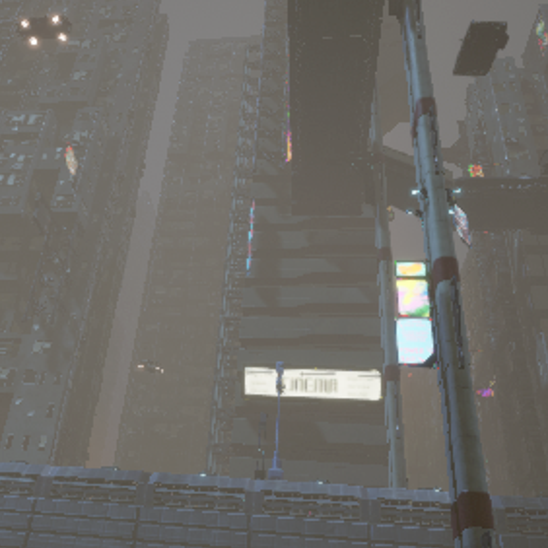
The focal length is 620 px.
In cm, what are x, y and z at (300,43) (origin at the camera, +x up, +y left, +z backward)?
(1534, -144, -4318)

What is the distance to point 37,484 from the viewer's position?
3345 centimetres

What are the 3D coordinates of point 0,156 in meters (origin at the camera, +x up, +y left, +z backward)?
(12.73, 29.67, -64.36)

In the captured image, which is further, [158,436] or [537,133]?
[158,436]

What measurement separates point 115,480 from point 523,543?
2089cm

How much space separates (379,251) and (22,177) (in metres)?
38.8

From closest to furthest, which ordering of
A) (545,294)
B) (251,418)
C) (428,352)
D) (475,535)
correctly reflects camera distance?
1. (475,535)
2. (428,352)
3. (251,418)
4. (545,294)

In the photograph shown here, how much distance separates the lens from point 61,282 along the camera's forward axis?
182 ft

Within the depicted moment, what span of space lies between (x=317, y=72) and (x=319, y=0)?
211 inches

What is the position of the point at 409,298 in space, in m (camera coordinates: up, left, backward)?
(-1.00, -5.05, -25.16)

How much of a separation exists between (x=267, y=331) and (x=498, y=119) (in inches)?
1202

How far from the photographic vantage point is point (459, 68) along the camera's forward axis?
38002 mm

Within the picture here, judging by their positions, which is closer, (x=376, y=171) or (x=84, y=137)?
(x=376, y=171)

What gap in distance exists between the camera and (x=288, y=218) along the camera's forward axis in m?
58.1

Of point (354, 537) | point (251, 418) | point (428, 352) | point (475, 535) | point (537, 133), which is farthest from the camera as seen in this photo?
point (537, 133)

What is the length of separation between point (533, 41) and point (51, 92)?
53.4 metres

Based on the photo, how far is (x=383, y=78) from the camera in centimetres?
7408

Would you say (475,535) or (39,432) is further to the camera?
(39,432)

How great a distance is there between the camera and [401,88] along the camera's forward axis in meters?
77.7

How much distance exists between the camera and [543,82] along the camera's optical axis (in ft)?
220

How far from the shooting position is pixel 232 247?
6480 cm

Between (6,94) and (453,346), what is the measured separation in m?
71.4

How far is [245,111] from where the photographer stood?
7623 centimetres
